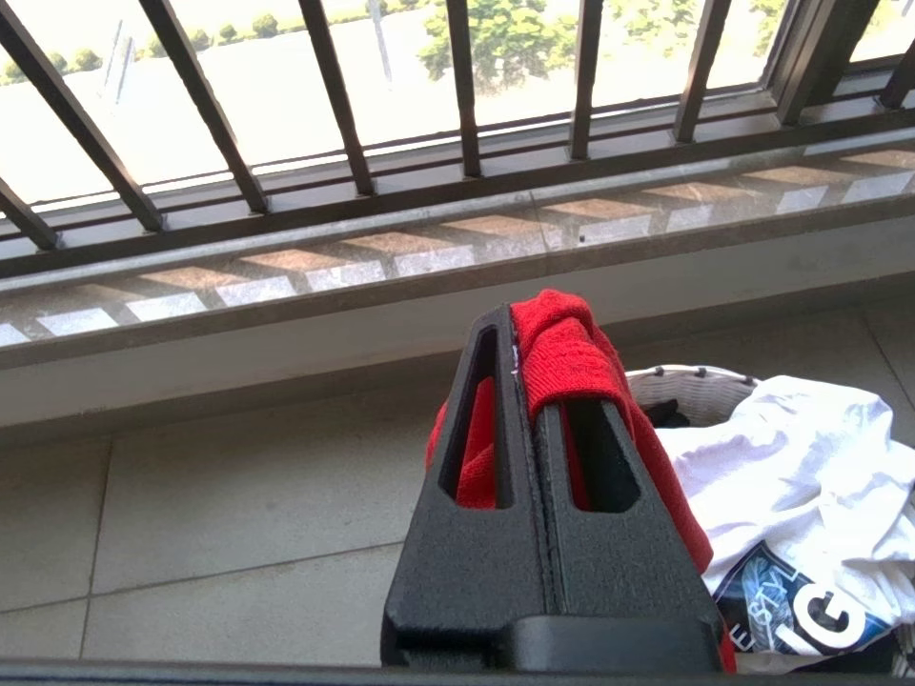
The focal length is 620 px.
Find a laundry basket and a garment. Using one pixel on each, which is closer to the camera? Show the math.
Laundry basket: pixel (707, 389), depth: about 59.4 cm
Garment: pixel (796, 473), depth: about 50.9 cm
Compare the depths: 50.9 < 59.4
Closer to the camera: garment
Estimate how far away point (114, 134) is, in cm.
68.3
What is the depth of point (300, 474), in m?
0.944
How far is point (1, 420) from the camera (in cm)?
91.9
